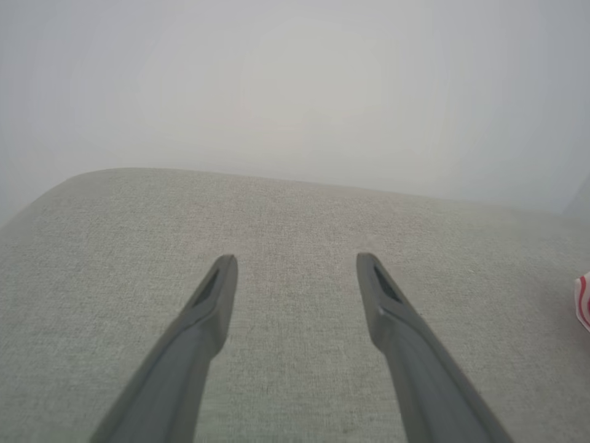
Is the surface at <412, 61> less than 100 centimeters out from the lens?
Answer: yes
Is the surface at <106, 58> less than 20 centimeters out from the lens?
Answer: no
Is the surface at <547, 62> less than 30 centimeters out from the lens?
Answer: no
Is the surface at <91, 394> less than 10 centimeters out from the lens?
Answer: no
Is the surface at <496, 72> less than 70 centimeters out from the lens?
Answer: yes
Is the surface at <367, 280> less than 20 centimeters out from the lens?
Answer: yes
